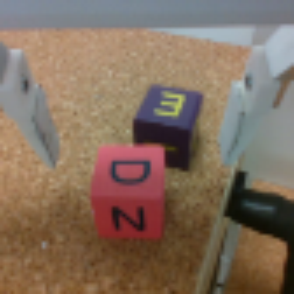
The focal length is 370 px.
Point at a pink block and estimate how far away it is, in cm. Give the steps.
Pixel: (127, 194)
Edges: (127, 148), (127, 236)
Apparent span = 236 - 148 = 88 px
Actual span ≈ 4.4 cm
Distance from the camera = focal length * actual span / apparent span = 370 * 4.4 / 88 = 18.5 cm
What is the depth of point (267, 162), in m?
0.460
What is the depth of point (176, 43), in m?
0.336
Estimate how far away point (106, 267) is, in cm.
18.3
